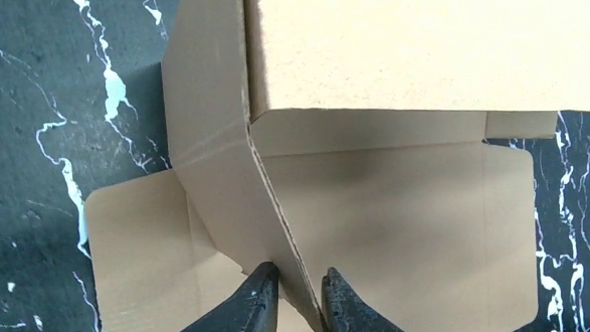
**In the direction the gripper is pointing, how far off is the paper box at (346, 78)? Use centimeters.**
1.0 cm

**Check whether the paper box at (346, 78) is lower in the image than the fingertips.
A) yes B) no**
B) no

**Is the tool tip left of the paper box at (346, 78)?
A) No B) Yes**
B) Yes

